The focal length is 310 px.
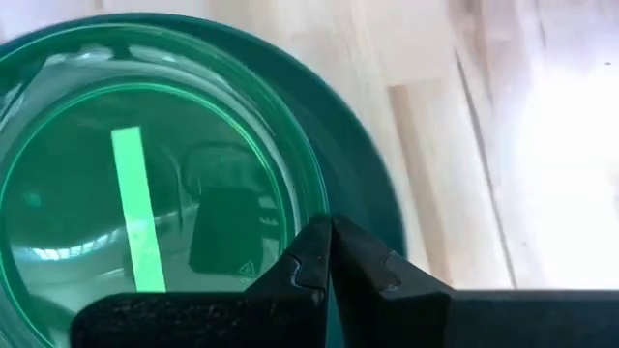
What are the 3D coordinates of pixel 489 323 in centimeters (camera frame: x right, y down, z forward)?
(2.1, 1.7, 3.5)

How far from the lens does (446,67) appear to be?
0.17 m

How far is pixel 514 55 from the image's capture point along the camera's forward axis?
17.6 centimetres

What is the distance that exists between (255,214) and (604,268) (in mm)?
196

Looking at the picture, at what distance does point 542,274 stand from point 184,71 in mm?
209

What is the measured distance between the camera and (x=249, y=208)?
0.457 feet

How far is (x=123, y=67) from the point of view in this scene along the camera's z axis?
12.7cm

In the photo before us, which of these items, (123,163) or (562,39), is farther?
(562,39)

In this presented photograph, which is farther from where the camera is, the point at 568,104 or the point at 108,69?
the point at 568,104

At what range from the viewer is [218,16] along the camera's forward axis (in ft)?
0.53

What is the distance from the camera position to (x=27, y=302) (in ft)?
0.42

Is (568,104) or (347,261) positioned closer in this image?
(347,261)

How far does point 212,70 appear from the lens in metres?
0.13

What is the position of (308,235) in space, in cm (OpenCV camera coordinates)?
(0.0, 1.7, 8.4)

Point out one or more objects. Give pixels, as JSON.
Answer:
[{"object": "dark teal dish", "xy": [363, 154]}]

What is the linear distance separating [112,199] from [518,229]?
0.20 meters

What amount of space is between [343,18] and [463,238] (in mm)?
134

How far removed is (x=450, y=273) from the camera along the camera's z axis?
167 mm
